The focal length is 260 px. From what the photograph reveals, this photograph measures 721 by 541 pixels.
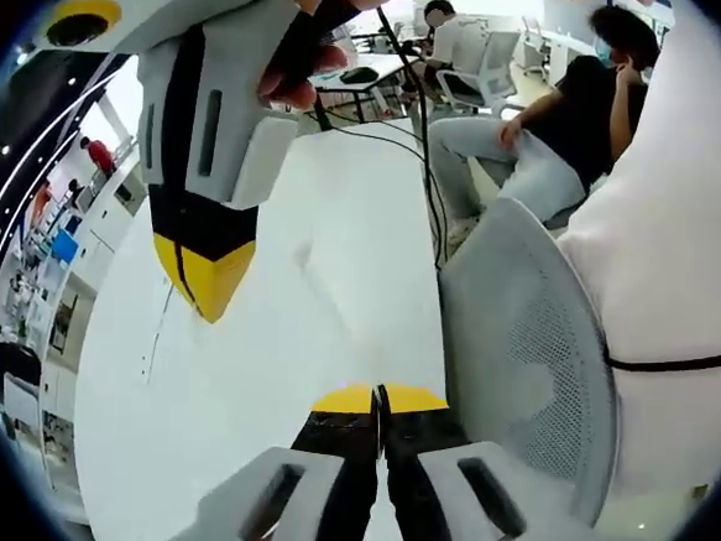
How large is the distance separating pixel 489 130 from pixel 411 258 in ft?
2.13

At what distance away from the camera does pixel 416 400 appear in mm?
91

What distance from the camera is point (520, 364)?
0.713 feet

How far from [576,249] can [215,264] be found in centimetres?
26.2

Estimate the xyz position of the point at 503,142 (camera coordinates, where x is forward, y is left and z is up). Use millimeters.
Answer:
(679, -459, 410)

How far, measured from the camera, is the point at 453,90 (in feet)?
4.58

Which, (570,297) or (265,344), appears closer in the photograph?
(570,297)

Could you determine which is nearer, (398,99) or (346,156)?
(346,156)

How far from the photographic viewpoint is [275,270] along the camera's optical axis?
1.469 feet

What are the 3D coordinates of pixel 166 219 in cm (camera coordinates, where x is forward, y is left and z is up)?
(8.2, 7.8, 1.9)

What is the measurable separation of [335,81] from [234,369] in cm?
69.6

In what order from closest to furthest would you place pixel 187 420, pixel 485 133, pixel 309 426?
pixel 309 426
pixel 187 420
pixel 485 133

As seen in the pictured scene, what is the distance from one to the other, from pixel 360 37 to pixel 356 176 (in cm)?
131.2

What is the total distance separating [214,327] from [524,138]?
94.2 centimetres

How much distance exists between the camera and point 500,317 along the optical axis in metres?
0.25

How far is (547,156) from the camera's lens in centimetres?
57.5

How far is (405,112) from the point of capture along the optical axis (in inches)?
79.70

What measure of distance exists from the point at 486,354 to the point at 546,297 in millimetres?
102

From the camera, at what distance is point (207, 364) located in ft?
1.24

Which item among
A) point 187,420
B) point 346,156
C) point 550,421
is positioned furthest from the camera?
point 346,156

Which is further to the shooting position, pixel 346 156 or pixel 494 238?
pixel 346 156

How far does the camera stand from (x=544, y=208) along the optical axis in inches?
23.69

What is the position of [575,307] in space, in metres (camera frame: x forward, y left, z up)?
(0.165, -0.182, -0.034)
